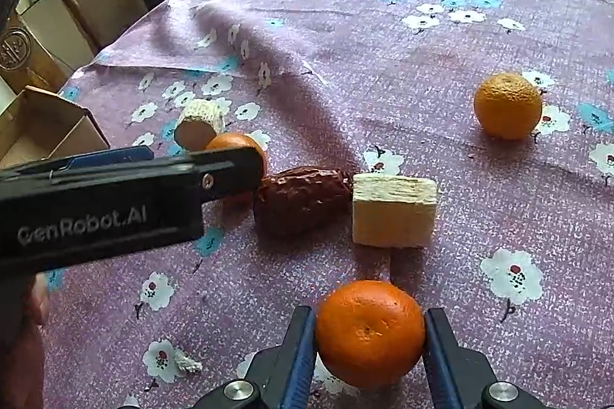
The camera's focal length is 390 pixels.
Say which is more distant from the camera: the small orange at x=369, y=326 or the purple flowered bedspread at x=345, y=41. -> The purple flowered bedspread
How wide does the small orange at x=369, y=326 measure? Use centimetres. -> 3.2 cm
